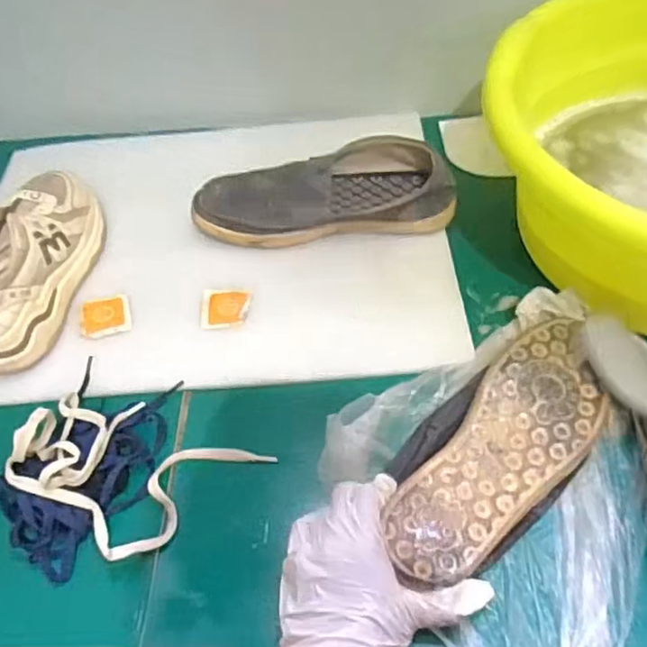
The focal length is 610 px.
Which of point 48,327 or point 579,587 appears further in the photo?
point 48,327

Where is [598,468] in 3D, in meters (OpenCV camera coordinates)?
(0.217, 0.114, 0.484)

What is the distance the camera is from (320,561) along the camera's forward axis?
1.353 ft

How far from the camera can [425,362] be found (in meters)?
0.560

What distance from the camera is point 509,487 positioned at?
45.5 cm

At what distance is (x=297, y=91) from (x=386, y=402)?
0.491 m

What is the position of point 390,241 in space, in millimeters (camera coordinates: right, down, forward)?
(70, -86, 640)

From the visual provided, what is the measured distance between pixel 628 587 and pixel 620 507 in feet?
0.187

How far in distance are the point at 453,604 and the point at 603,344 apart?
236 mm

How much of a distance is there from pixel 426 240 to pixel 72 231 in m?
0.362

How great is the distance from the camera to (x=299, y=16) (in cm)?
77.4

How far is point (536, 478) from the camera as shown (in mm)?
460

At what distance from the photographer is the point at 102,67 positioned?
77.3 cm

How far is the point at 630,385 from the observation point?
48.2 centimetres

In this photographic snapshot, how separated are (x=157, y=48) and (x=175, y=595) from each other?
0.638 metres

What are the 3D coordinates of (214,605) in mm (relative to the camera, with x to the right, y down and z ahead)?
(-79, 205, 445)

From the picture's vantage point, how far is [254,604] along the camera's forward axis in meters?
0.445

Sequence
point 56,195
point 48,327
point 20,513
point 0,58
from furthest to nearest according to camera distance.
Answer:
1. point 0,58
2. point 56,195
3. point 48,327
4. point 20,513

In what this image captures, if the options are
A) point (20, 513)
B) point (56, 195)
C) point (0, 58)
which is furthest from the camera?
point (0, 58)

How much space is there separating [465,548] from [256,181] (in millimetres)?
401

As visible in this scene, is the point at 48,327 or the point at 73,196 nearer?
the point at 48,327

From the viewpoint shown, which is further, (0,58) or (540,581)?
(0,58)

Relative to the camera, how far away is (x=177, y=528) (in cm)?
48.0
